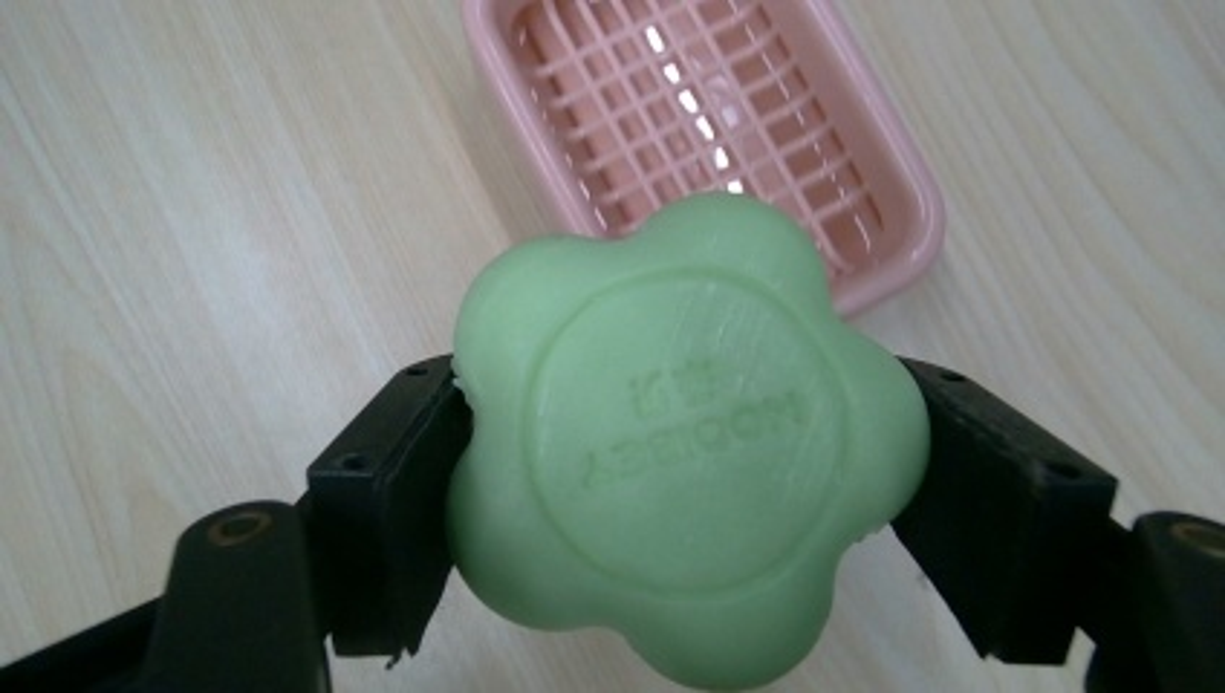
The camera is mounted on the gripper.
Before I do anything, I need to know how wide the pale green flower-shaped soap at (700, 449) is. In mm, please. 58 millimetres
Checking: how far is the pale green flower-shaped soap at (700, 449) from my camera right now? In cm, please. 7.0 centimetres
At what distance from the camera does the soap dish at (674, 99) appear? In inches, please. 6.6 inches
